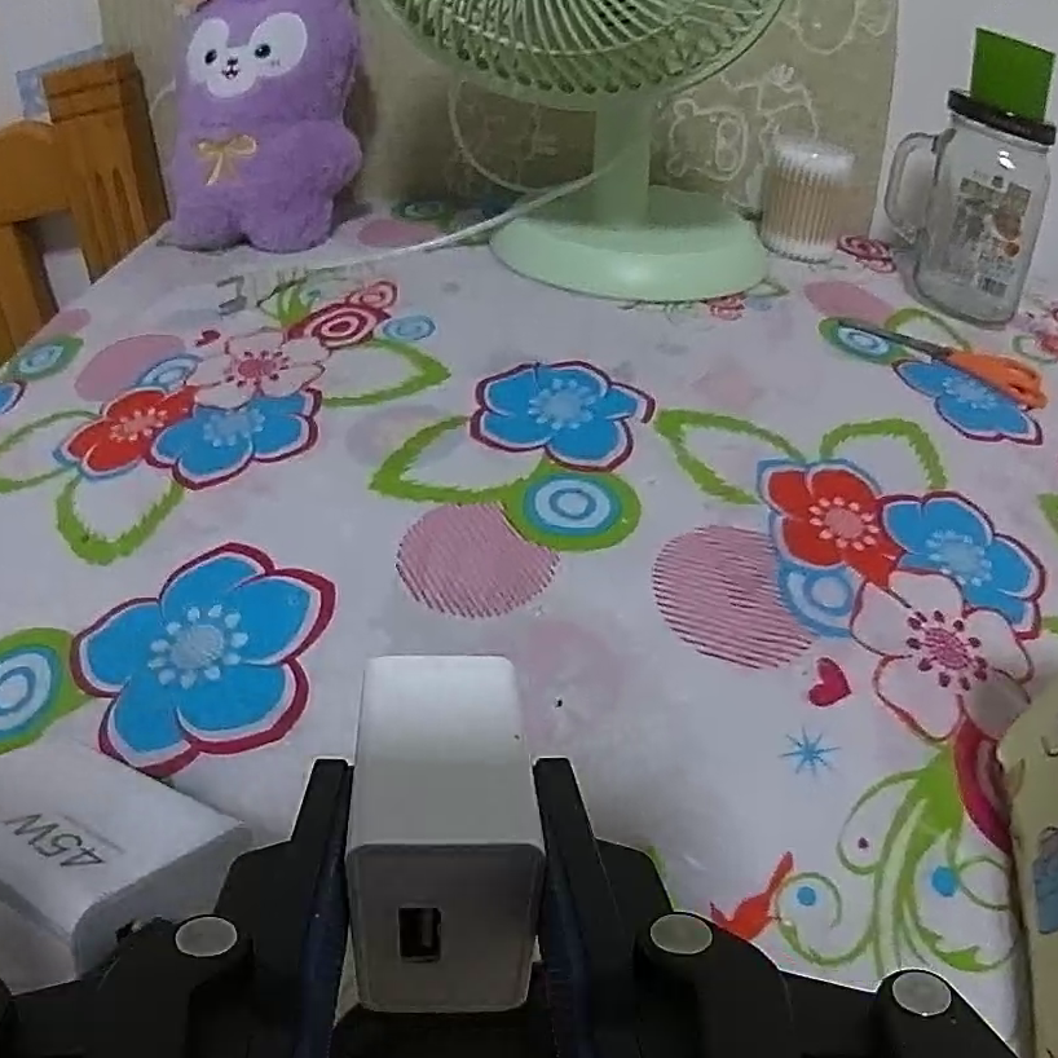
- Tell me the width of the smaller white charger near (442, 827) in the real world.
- 1.0 in
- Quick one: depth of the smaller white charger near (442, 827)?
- 3.8 in
